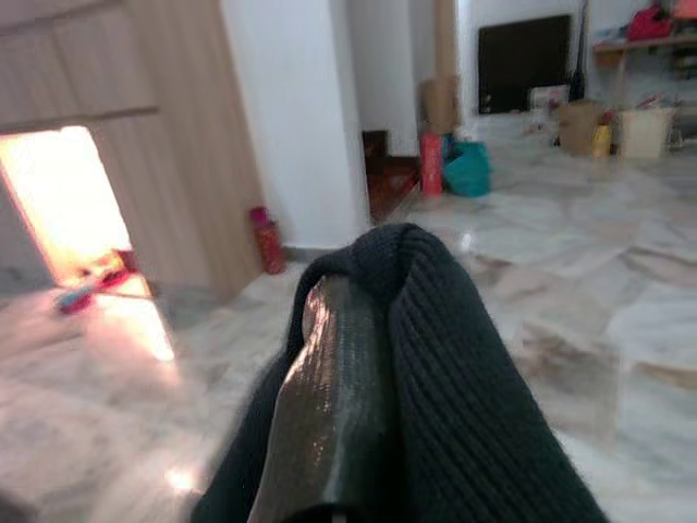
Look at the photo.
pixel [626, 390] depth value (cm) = 109.8
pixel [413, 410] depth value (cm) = 6.4
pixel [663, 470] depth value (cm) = 91.1
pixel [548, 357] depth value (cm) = 123.7
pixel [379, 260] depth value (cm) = 8.5
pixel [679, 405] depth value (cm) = 104.1
